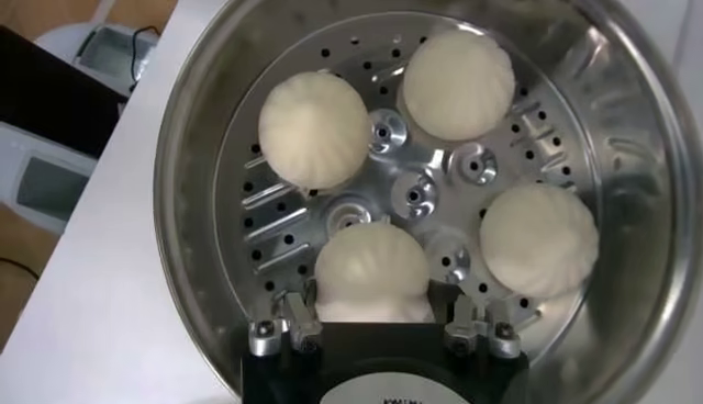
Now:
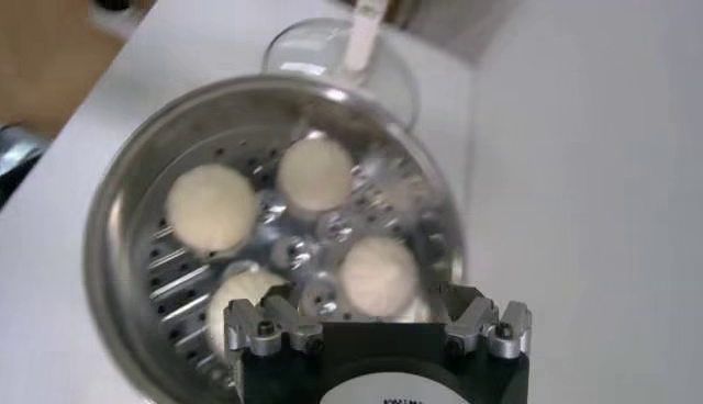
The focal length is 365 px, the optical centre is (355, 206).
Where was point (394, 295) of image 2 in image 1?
[564, 273]
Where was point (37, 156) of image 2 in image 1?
hidden
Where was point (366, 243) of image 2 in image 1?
[520, 191]
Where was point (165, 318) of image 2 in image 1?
[260, 267]
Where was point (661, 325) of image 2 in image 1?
out of view
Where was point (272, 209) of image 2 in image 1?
[391, 135]
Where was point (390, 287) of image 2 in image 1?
[559, 260]
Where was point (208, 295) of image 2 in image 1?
[310, 244]
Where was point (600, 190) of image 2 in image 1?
out of view
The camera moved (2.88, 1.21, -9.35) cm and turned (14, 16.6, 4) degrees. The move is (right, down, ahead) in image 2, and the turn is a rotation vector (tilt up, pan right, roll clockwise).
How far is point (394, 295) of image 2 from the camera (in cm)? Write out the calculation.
In image 1: (564, 273)
Lens distortion: small
With the camera's turn undone = (564, 273) rotated by (-14, -16.6, -4) degrees = (456, 347)
Parallax in x = 456 - 394 = 62 px
Pixels from centre = 456 - 355 = 101 px
Depth = (focal length * move right - pixels from centre * move ahead) / parallax = (365 * 2.88 - 101 * (-9.35)) / 62 = (1051.2 - (-944.35)) / 62 = 1995.55 / 62 = 32.2 cm
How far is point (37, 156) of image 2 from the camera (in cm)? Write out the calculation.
In image 1: hidden, so can't triangulate
Estimated depth: about 93.1 cm
